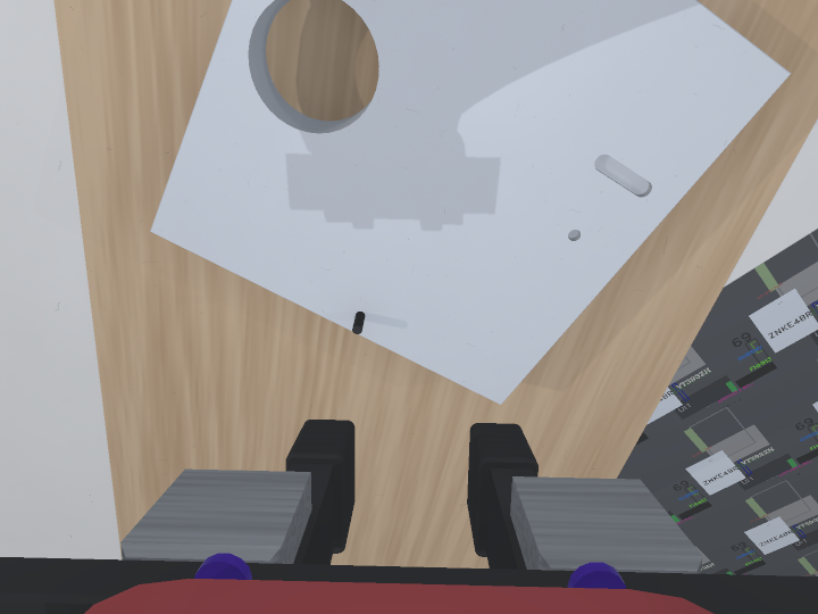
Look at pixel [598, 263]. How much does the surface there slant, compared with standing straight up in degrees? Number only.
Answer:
90
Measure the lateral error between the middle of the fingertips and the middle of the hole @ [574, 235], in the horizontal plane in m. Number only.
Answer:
0.077
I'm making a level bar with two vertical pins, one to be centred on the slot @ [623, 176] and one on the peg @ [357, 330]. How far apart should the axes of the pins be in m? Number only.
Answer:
0.144
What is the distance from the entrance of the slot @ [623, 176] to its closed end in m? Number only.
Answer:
0.004
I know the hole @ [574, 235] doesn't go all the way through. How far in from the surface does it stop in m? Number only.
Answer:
0.004
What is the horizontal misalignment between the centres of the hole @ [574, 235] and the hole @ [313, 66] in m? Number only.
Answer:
0.140
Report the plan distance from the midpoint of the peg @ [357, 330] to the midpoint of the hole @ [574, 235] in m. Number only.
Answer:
0.115
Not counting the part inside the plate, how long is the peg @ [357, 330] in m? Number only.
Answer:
0.015
